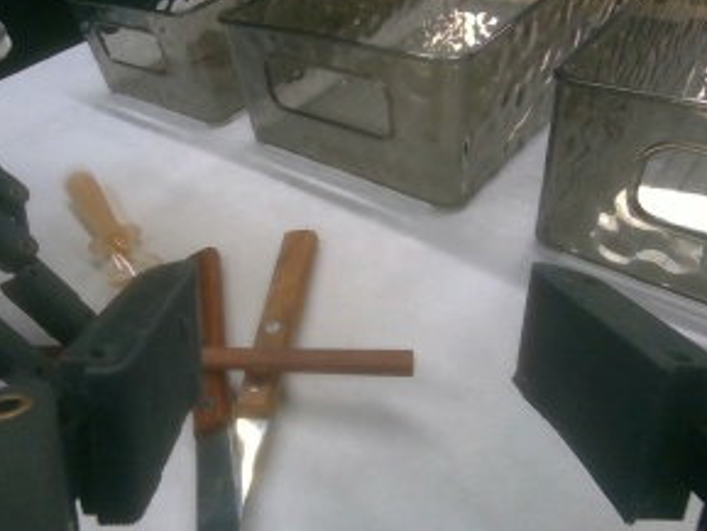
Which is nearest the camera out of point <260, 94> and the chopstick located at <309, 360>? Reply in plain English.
I'd say the chopstick located at <309, 360>.
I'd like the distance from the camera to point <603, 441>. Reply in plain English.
Close to 81 mm.
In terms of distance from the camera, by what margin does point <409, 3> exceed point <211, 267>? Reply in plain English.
by 202 mm
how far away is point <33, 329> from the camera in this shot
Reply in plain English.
Close to 236 mm.
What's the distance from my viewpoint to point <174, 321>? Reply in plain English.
Roughly 82 mm.
